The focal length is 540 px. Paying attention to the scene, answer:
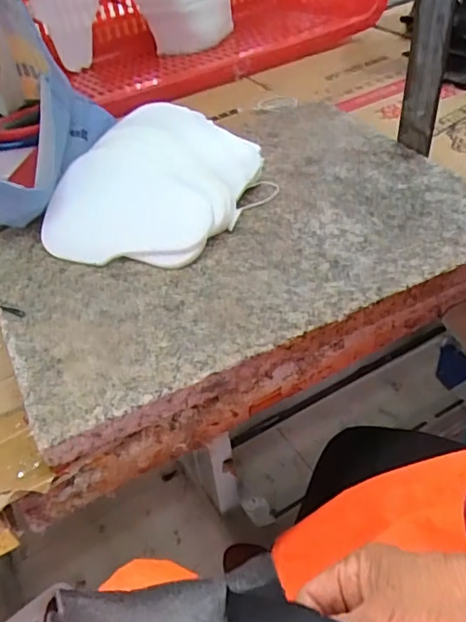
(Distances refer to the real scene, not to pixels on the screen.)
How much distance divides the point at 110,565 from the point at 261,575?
83.8cm

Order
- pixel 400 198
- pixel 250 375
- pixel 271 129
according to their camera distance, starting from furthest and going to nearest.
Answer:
pixel 271 129, pixel 400 198, pixel 250 375

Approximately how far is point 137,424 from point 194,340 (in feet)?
0.22

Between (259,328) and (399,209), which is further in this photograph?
(399,209)

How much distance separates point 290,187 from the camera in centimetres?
49.0

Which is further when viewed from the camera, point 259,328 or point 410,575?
point 259,328

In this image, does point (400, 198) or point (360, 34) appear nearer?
point (400, 198)

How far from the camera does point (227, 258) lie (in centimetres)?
42.2

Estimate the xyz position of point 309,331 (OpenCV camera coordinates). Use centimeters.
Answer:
(5.0, 1.4, 36.2)

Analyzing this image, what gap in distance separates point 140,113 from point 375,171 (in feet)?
0.72

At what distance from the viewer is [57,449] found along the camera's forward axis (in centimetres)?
31.3

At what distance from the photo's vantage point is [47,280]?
0.42 meters

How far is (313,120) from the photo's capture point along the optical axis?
565 millimetres

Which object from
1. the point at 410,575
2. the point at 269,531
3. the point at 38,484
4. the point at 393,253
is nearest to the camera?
the point at 410,575

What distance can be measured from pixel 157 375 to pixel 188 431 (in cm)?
5.0

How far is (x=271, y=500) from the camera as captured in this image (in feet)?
3.48

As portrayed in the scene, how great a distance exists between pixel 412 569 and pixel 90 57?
887mm

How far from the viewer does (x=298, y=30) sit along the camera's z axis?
83.2 centimetres

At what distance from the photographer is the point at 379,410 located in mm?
1199

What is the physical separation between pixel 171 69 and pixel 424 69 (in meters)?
0.41

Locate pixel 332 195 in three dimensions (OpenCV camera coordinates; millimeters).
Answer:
(83, -97, 471)

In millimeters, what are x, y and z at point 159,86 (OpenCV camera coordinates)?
(-101, -303, 752)

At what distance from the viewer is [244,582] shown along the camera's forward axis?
0.966ft
